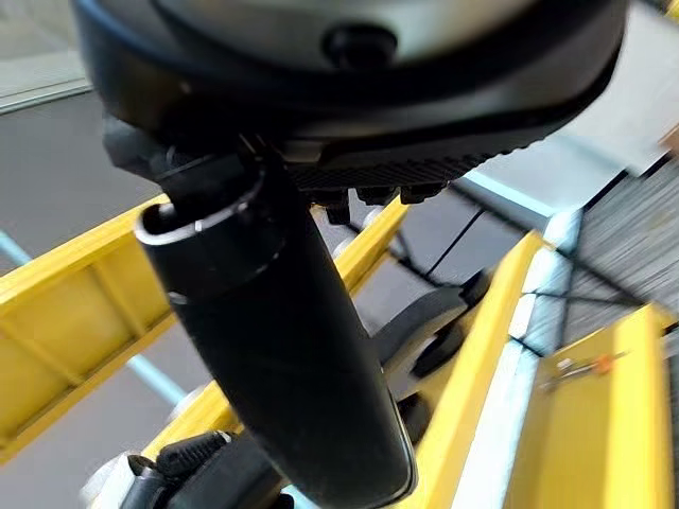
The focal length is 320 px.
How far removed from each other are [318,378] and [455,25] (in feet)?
0.221

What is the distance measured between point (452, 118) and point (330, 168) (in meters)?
0.025

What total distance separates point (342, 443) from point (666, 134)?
2233 mm

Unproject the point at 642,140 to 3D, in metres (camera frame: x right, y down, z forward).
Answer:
(1.516, -0.626, 1.586)

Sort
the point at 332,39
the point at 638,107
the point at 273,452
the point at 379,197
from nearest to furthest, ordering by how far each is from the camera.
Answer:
1. the point at 332,39
2. the point at 273,452
3. the point at 379,197
4. the point at 638,107

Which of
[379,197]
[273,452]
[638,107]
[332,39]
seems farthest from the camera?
[638,107]

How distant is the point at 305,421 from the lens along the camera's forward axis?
75 mm

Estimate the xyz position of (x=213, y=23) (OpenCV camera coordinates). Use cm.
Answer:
(-1.6, -3.1, 4.1)

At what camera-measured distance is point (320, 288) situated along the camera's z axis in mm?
67

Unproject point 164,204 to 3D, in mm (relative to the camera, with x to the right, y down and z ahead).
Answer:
(-33, -12, 60)

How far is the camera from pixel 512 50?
4.5 cm

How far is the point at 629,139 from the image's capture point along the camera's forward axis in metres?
1.620

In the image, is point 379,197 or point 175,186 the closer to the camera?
point 175,186

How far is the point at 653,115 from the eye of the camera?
1506 millimetres

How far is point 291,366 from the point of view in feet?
0.224

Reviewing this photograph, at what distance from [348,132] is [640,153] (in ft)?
7.427

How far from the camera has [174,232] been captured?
5.7 centimetres

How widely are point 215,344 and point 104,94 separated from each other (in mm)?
46

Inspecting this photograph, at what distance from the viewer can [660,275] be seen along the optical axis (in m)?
1.385

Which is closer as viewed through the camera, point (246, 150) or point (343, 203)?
point (246, 150)

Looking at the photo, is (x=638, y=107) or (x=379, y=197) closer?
(x=379, y=197)

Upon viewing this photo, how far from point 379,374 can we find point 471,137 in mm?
58

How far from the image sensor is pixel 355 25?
4.3cm
